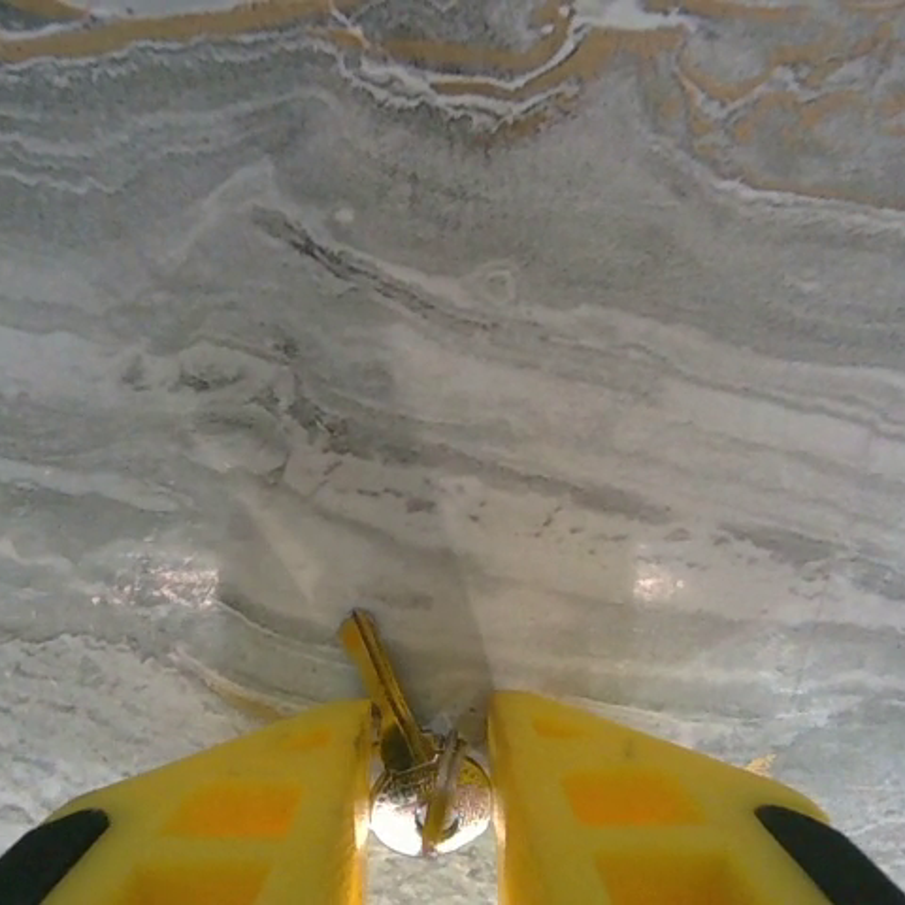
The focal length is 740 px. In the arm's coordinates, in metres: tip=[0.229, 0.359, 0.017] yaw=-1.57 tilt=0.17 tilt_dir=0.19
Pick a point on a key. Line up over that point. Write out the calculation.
Key: pixel (381, 675)
Where the gripper would land: (433, 731)
Gap right in the image ≈ -0.006 m
Gap up in the image ≈ 0.009 m
Image right, in the arm's axes = (cos(yaw), sin(yaw)) = (cos(-1.57), sin(-1.57)) = (0.001, -1.000)
Image up, in the arm's axes = (-sin(yaw), cos(yaw)) = (1.000, 0.001)
Move = gap right × image right + gap up × image up = -0.006 × (0.001, -1.000) + 0.009 × (1.000, 0.001) = (0.009, 0.006) m
Goal = tip + move = (0.229, 0.359) + (0.009, 0.006) = (0.238, 0.365) m
Length of the move = √(0.009² + 0.006²) = 0.011 m
Lined up before the move (within 0.02 m)? 0.011 < 0.02, so yes
